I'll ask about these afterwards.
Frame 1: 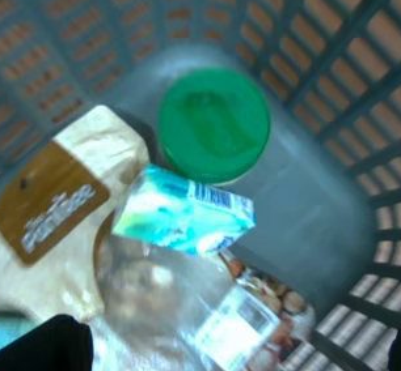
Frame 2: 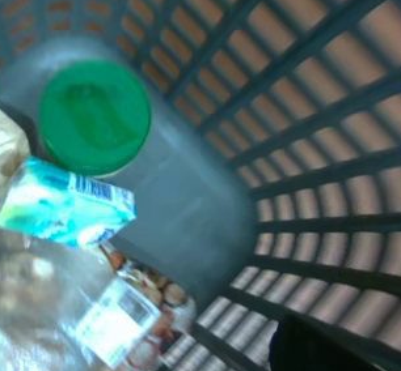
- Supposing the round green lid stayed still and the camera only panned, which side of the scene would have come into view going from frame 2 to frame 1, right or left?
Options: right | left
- left
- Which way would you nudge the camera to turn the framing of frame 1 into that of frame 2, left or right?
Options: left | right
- right
